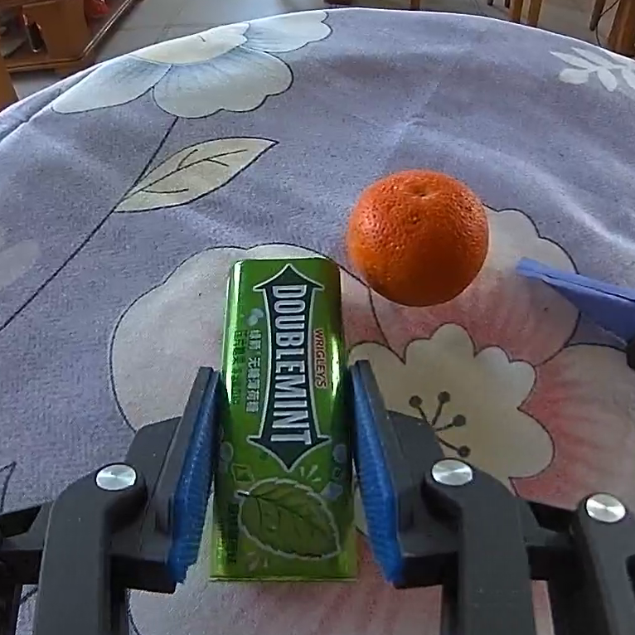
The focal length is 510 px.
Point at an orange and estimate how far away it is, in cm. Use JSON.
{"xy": [418, 231], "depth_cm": 11.8}
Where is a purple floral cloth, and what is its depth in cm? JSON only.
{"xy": [31, 306], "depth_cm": 13.8}
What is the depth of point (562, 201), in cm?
15.9
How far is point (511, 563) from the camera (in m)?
0.053
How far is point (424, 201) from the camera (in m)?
0.121
